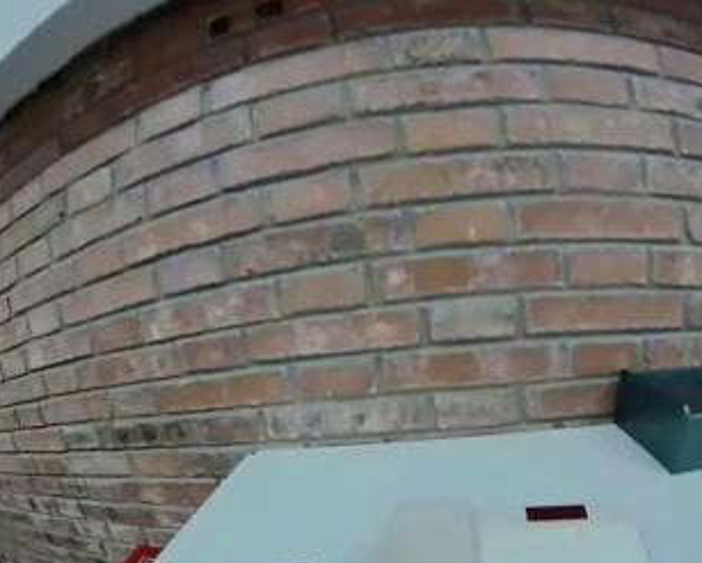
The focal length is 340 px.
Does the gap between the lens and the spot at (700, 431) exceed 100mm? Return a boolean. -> True
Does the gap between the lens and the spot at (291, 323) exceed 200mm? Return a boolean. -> True
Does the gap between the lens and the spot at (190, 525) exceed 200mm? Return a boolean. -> True
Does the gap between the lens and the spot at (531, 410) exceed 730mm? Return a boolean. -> False
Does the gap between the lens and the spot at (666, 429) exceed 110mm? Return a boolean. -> True
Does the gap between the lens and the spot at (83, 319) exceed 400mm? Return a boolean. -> True
